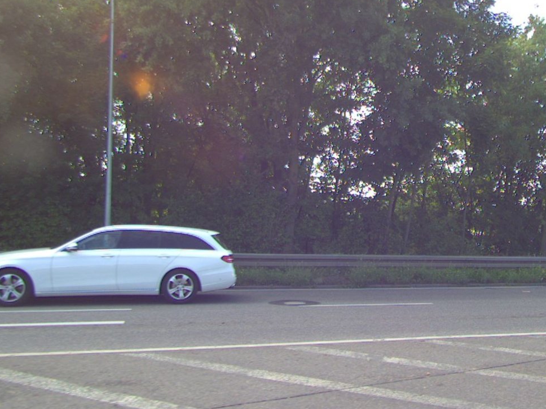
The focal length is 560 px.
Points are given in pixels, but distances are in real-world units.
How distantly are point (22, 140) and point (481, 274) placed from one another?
550 inches

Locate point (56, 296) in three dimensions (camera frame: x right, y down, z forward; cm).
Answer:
(-403, 168, 1078)

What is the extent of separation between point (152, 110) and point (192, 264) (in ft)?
33.4

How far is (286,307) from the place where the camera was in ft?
31.7

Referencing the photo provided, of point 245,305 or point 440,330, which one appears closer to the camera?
point 440,330

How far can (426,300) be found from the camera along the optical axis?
10.8 m

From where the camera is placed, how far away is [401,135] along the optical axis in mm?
16221

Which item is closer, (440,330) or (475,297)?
(440,330)

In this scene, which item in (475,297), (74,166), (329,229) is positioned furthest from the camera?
(329,229)

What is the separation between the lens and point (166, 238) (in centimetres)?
1093

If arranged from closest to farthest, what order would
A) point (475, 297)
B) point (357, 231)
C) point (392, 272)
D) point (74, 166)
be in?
point (475, 297), point (392, 272), point (74, 166), point (357, 231)

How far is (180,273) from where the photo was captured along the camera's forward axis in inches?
426

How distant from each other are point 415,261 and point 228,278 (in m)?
6.62

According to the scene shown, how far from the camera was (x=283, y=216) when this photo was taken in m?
18.5

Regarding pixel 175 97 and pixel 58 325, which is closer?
pixel 58 325

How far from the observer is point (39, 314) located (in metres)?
8.76

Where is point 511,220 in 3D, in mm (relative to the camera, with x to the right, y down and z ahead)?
(10879, 684, 24374)

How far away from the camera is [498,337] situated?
23.8 feet

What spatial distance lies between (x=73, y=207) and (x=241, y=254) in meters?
8.39

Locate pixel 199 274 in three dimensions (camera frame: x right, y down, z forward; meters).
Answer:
(-1.41, 1.31, 10.99)

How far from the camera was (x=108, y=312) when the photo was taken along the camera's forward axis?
356 inches

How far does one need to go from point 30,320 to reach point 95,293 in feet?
10.6

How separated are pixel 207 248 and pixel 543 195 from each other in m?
15.2
